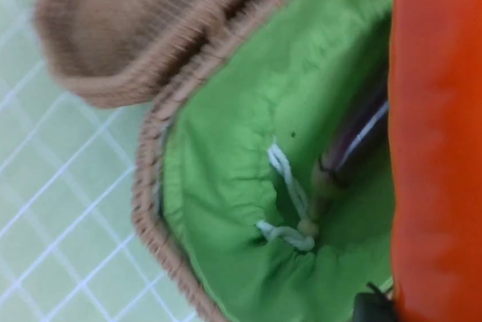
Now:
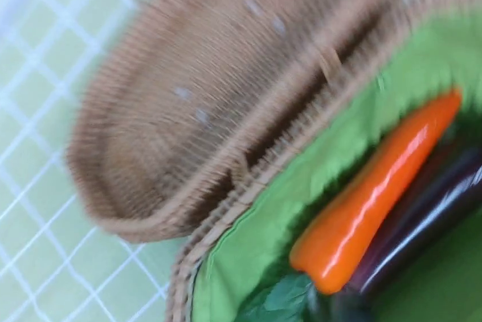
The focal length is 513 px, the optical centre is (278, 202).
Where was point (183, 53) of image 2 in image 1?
out of view
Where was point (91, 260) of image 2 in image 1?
[57, 133]
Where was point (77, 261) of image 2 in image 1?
[44, 133]
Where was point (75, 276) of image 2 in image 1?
[41, 150]
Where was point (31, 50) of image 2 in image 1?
out of view
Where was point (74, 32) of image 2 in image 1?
out of view
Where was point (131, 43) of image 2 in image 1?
out of view
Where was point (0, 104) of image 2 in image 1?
out of view
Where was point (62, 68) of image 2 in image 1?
out of view
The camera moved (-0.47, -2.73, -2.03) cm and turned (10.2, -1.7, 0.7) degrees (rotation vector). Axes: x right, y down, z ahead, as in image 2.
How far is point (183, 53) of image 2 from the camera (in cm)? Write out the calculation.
In image 1: out of view, so can't triangulate
Depth by eye ~ 42.0 cm
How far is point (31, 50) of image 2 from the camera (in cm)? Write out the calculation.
In image 1: out of view, so can't triangulate
Depth by eye ~ 47.6 cm
